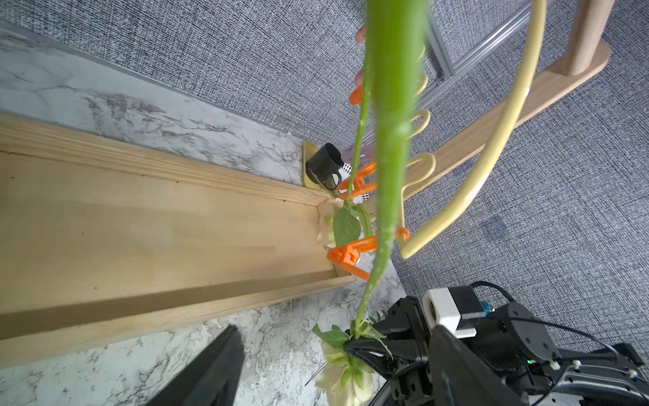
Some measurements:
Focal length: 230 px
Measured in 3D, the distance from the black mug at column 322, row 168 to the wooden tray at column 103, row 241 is 0.478 m.
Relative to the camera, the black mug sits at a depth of 0.657 m.
